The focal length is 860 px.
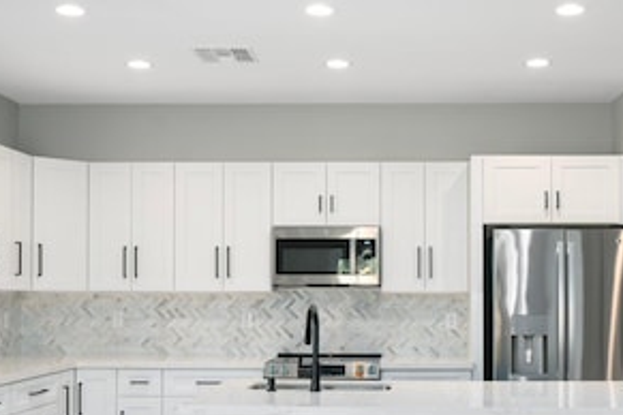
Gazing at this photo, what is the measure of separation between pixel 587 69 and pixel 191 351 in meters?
3.41

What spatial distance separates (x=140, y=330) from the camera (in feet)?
21.1

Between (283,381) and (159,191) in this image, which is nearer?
(283,381)

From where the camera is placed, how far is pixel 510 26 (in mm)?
4447

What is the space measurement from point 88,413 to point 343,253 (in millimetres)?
2016

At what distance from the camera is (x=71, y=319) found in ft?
21.2

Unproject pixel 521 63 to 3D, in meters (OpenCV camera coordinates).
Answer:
(1.26, -0.86, 5.13)

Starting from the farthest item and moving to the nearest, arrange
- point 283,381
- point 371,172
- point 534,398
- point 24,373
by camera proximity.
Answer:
1. point 371,172
2. point 24,373
3. point 283,381
4. point 534,398

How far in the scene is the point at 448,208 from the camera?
5.96 meters

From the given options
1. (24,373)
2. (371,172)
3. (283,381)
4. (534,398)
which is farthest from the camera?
(371,172)

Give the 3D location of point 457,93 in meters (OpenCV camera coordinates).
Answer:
(1.01, -0.79, 5.95)

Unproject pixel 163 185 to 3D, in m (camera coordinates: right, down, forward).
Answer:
(-1.02, -0.15, 6.21)

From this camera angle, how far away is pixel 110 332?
643 cm

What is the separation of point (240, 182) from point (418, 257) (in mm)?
1351

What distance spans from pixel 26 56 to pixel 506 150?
10.6 ft

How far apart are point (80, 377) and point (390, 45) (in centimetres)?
301

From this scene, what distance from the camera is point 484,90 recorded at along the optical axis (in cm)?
586

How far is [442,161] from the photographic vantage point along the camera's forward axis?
6.22 metres

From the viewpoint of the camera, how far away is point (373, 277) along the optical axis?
590cm

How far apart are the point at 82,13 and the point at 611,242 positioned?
131 inches

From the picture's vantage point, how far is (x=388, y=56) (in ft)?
16.7

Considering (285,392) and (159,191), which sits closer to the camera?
(285,392)

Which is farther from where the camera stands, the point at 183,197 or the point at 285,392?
the point at 183,197
